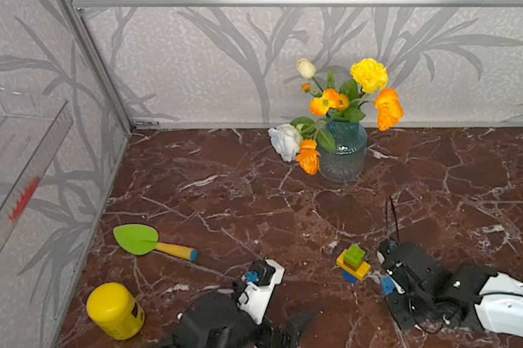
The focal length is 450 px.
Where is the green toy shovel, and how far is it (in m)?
(136, 239), 1.004 m
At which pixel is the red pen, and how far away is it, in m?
(22, 201), 0.682 m
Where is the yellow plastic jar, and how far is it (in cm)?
(112, 306), 79.9 cm
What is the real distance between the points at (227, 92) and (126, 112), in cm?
29.1
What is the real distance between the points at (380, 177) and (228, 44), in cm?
49.5
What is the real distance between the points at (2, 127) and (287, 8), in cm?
61.0
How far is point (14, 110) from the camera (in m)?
0.806
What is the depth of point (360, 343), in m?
0.861
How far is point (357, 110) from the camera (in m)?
0.923
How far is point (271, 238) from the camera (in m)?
1.015
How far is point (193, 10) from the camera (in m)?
1.003
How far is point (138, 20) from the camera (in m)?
1.021
